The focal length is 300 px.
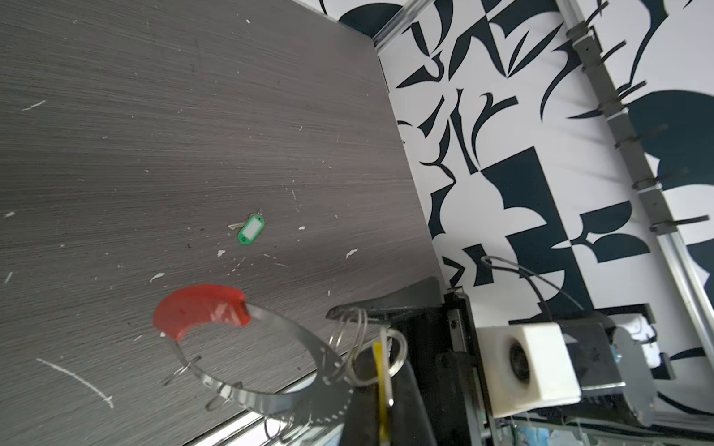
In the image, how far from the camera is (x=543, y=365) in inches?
5.24

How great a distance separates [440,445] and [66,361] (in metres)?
0.35

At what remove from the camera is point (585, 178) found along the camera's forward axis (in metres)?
0.58

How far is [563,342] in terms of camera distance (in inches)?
5.19

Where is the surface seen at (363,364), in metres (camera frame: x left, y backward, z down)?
(-0.002, -0.084, 0.036)

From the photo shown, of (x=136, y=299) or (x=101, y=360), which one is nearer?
(x=101, y=360)

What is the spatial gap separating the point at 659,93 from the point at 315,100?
0.65m

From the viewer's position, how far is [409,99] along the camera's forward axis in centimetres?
86.8

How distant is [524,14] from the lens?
0.63m

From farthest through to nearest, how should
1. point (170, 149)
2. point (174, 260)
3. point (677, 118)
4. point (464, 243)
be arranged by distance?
point (464, 243), point (677, 118), point (170, 149), point (174, 260)

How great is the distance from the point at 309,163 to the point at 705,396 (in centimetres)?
80.5

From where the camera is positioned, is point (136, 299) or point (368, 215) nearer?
point (136, 299)

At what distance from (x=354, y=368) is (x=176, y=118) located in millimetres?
479

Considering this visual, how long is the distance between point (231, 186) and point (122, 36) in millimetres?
231

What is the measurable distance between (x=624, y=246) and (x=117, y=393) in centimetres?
79.9

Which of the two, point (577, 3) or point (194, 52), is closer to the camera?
point (194, 52)

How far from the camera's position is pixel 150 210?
396mm

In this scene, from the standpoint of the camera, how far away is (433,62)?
2.626 ft

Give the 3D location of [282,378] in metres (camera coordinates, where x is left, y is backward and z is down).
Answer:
(0.102, -0.443, 0.204)

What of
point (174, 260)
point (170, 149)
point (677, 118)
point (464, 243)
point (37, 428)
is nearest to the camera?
point (37, 428)

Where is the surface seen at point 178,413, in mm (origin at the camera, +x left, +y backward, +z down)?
(196, -362, 197)

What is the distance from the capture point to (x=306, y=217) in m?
0.54

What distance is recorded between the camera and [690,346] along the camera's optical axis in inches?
19.32
